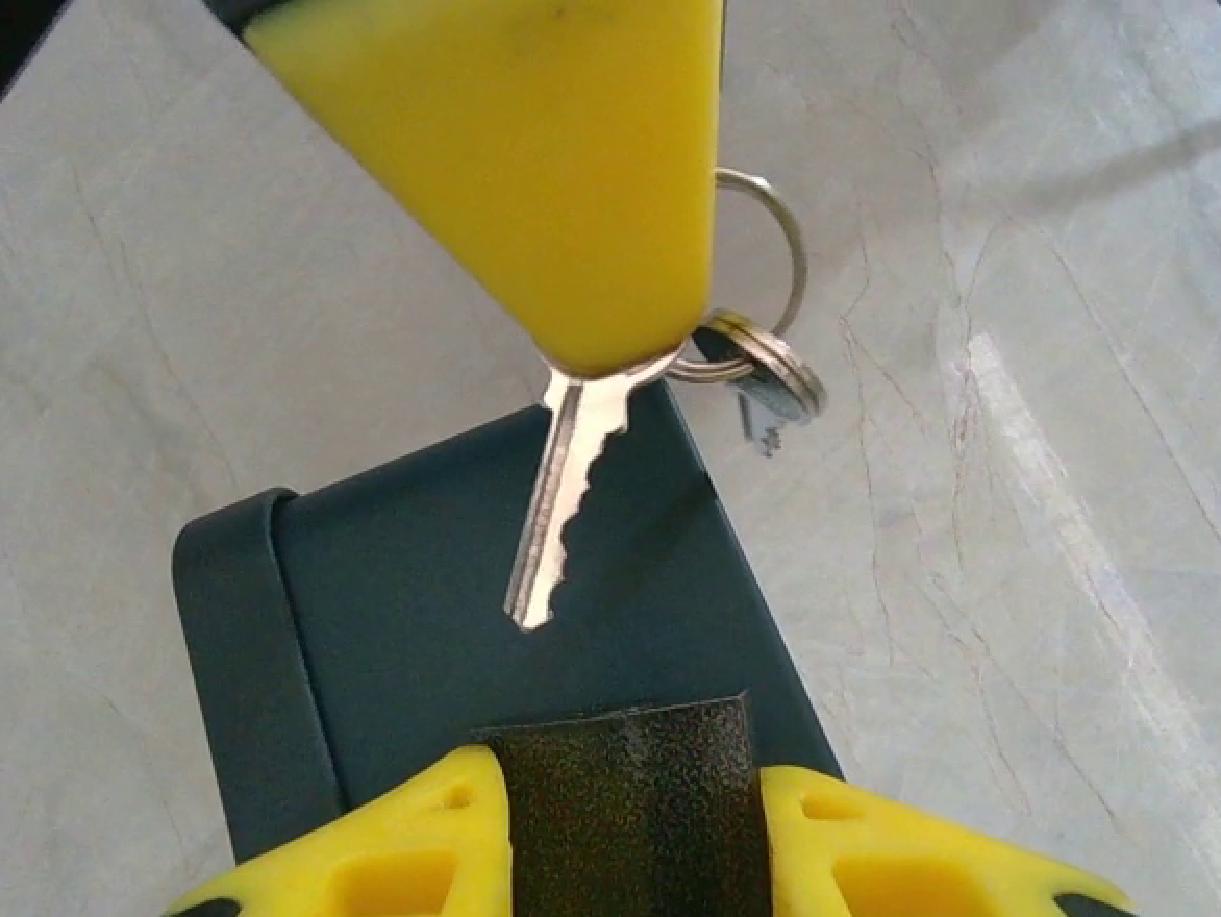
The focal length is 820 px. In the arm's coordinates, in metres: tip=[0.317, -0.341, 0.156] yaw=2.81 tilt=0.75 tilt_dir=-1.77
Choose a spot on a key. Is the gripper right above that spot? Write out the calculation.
Key: pixel (590, 407)
Going straight down, the gripper lands at: (647, 812)
Error right in the image: about -0.002 m
Error up in the image: about 0.039 m
Image right, in the arm's axes = (cos(yaw), sin(yaw)) = (cos(2.81), sin(2.81)) = (-0.946, 0.326)
Image up, in the arm's axes = (-sin(yaw), cos(yaw)) = (-0.326, -0.946)
Move = error right * image right + error up * image up = -0.002 * (-0.946, 0.326) + 0.039 * (-0.326, -0.946) = (-0.011, -0.038) m
New position = tip + move = (0.317, -0.341) + (-0.011, -0.038) = (0.306, -0.379) m
Length of the move = sqrt((-0.011)^2 + (-0.038)^2) = 0.040 m
Lined up (within 0.02 m)? 0.040 >= 0.02, so no
